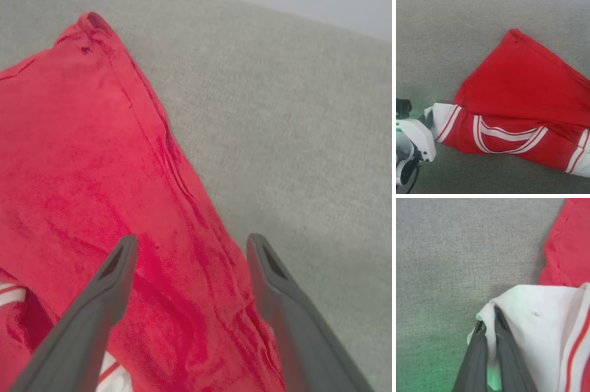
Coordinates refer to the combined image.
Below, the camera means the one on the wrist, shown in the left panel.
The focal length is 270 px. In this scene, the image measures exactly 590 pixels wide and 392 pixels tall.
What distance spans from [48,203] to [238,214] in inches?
5.66

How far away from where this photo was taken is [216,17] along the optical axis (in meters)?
0.266

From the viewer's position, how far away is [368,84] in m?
0.236

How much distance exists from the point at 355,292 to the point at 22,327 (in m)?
0.218

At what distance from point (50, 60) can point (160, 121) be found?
131 millimetres

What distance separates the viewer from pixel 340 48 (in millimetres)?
252

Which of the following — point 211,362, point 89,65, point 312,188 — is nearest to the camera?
point 211,362

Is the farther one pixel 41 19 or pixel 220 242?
pixel 41 19

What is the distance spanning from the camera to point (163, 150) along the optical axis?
20.9cm

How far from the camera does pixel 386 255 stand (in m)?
0.187

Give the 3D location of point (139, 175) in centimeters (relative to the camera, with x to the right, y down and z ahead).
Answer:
(-4.4, -1.6, 20.8)

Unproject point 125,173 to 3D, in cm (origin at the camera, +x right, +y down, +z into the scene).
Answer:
(-5.5, -1.7, 21.0)

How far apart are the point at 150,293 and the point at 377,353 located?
15.1cm

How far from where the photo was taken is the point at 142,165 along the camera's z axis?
210mm

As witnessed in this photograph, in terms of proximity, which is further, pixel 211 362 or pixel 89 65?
pixel 89 65

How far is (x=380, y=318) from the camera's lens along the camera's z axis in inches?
6.95

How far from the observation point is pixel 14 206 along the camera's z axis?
0.195 metres

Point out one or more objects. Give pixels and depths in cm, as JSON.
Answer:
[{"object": "red cloth", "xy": [55, 164], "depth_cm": 21.3}]
